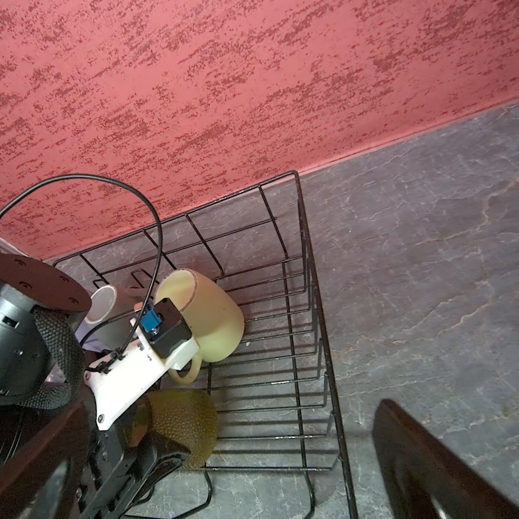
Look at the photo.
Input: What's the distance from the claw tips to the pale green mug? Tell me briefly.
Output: 9.2 inches in a straight line.
